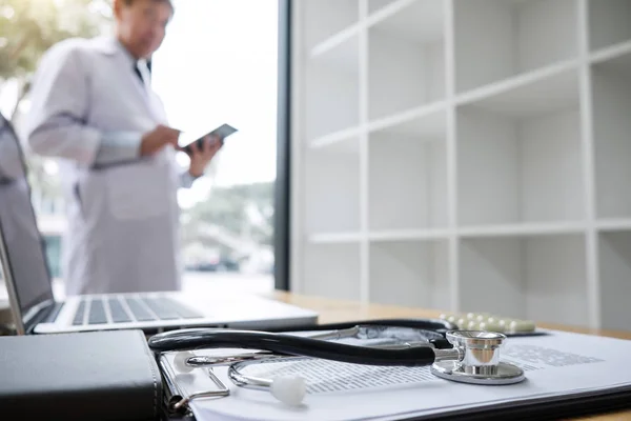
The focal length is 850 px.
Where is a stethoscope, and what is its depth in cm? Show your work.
Pixel: (382, 351)
Edge pixels: (155, 351), (521, 369)
Size in the image = √((521 - 155)² + (369 - 351)²) = 366 px
True size ≈ 20.6 cm
Depth = focal length · true size / size in the image = 850 · 20.6 / 366 = 47.8 cm
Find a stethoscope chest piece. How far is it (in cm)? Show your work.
Pixel: (477, 360)
Edge pixels: (436, 360), (523, 371)
Size in the image = √((523 - 436)² + (371 - 360)²) = 88 px
True size ≈ 4.9 cm
Depth = focal length · true size / size in the image = 850 · 4.9 / 88 = 47.3 cm
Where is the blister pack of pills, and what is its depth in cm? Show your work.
Pixel: (489, 322)
Edge pixels: (441, 317), (535, 327)
Size in the image = √((535 - 441)² + (327 - 317)²) = 95 px
True size ≈ 7.6 cm
Depth = focal length · true size / size in the image = 850 · 7.6 / 95 = 68.0 cm
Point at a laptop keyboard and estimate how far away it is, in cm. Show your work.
Pixel: (130, 309)
Edge pixels: (75, 313), (202, 315)
Size in the image = √((202 - 75)² + (315 - 313)²) = 127 px
True size ≈ 12.3 cm
Depth = focal length · true size / size in the image = 850 · 12.3 / 127 = 82.3 cm
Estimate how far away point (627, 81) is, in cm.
121.7
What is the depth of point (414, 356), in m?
0.468
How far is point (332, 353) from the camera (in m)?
0.458
